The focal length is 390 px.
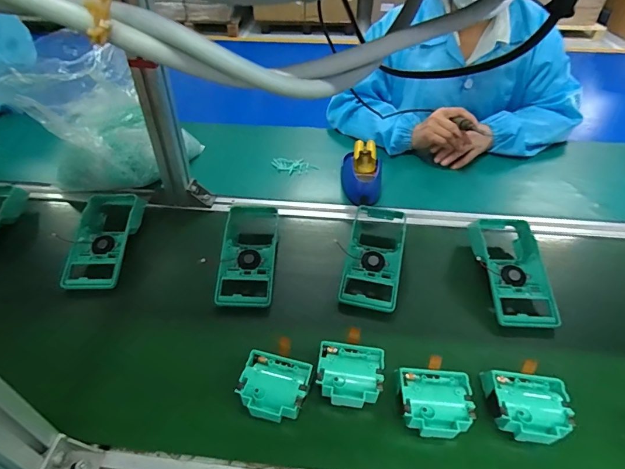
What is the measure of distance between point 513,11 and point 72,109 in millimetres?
910

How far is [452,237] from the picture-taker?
0.664 m

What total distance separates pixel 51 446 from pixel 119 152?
1.516 feet

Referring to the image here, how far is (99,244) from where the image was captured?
1.996 ft

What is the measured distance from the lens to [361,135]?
0.911m

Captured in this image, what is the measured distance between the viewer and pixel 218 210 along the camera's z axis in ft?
2.320

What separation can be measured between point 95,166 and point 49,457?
1.558 ft

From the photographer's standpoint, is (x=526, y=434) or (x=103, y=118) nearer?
(x=526, y=434)

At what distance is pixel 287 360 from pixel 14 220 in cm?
53.6

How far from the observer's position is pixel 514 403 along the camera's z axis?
42.7 cm

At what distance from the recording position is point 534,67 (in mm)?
874

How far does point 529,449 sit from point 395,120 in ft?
2.065

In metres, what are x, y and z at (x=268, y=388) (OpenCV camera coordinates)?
(-0.048, 0.169, 0.433)

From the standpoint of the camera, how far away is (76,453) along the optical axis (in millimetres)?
390

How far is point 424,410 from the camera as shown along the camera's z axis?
420mm

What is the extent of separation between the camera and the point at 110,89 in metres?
0.667

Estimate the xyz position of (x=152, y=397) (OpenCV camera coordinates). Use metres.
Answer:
(-0.198, 0.201, 0.483)

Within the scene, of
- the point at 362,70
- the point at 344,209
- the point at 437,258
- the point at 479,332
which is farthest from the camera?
the point at 344,209

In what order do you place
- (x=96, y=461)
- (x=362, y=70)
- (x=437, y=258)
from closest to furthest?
(x=362, y=70) → (x=96, y=461) → (x=437, y=258)

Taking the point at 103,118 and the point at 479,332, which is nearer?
the point at 479,332

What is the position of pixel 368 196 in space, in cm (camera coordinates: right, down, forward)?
(10.1, -6.8, 71.4)

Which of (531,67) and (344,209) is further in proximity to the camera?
(531,67)

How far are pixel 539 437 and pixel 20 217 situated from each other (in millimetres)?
810
